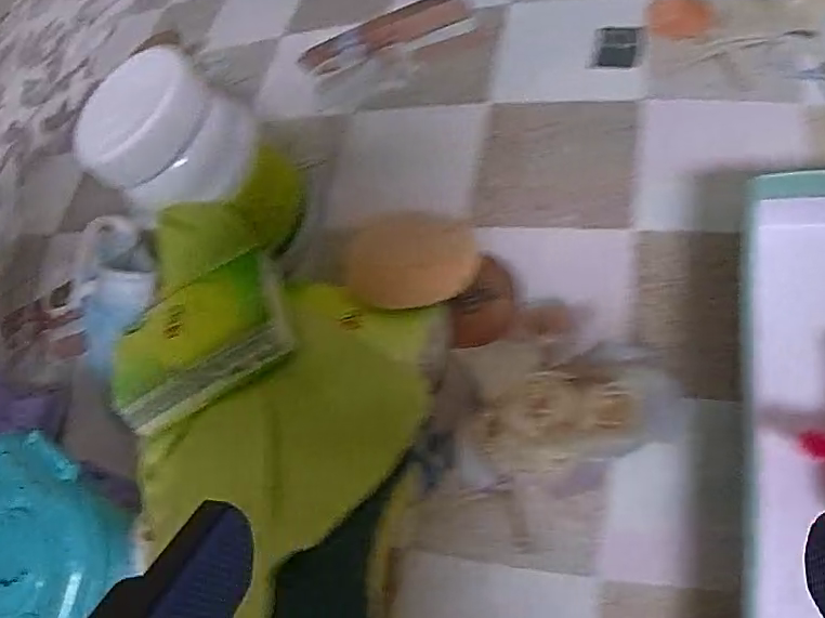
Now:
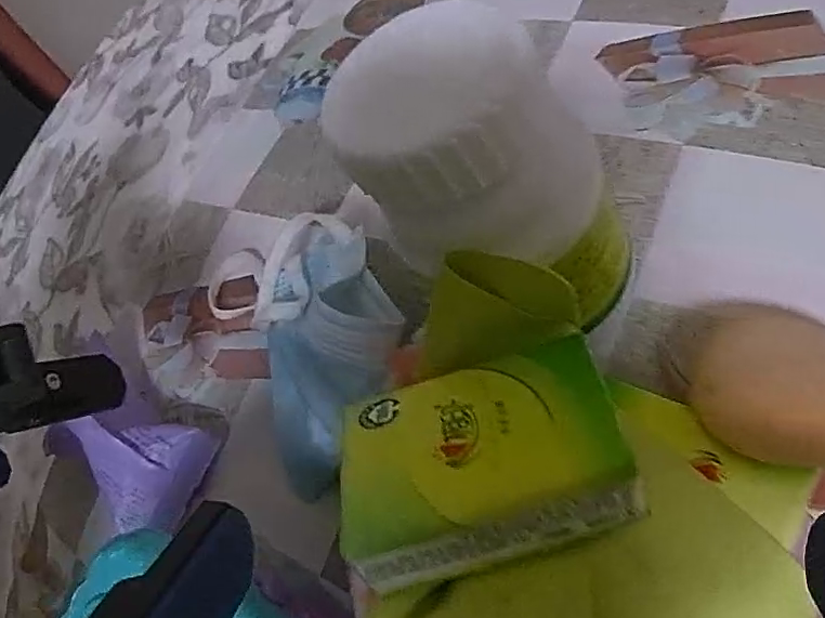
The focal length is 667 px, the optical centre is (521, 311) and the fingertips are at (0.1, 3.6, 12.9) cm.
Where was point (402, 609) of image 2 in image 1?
[162, 449]
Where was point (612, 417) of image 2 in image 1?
[262, 288]
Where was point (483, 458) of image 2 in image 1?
[187, 329]
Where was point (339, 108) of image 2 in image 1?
[83, 133]
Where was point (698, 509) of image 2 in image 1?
[338, 346]
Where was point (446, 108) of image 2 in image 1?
[142, 113]
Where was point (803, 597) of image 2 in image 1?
[420, 398]
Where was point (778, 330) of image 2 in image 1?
[402, 222]
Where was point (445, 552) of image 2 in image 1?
[172, 394]
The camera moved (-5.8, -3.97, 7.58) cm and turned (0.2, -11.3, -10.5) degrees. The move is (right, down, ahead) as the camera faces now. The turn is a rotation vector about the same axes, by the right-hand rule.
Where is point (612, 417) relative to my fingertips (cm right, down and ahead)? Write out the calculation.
Same point in image 1: (262, 288)
Lens distortion: too large to triangulate
Estimated depth ≈ 13.6 cm
Right of the camera = (x - centre x) * depth / focal length = (612 - 521) * 13.6 / 667 = 1.9 cm
Down from the camera = (y - centre y) * depth / focal length = (417 - 311) * 13.6 / 667 = 2.2 cm
Offset = (right, down, depth) - fingertips = (1.9, 2.2, 13.6) - (0.1, 3.6, 12.9) = (1.8, -1.4, 0.7) cm
If I closed now, would that point be between the fingertips? maybe
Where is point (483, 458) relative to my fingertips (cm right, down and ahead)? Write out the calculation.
Same point in image 1: (187, 329)
Lens distortion: large, but it mostly cancels out here
Without the rotation = (187, 329) rotated by (-0.2, 11.3, 10.5) degrees = (340, 285)
Disparity in y = 285 - 458 = -173 px
Pixels from centre = 285 - 311 = -26 px
Depth = (focal length * move down - pixels from centre * move ahead) / disparity = (667 * (-3.97) - (-26) * 7.58) / (-173) = (-2647.99 - (-197.08)) / (-173) = -2450.91 / (-173) = 14.2 cm
Right of the camera = (x - centre x) * depth / focal length = (483 - 521) * 14.2 / 667 = -0.8 cm
Down from the camera = (y - centre y) * depth / focal length = (458 - 311) * 14.2 / 667 = 3.1 cm
Offset = (right, down, depth) - fingertips = (-0.8, 3.1, 14.2) - (0.1, 3.6, 12.9) = (-0.9, -0.5, 1.3) cm
If I closed now, would that point be between the fingertips? maybe
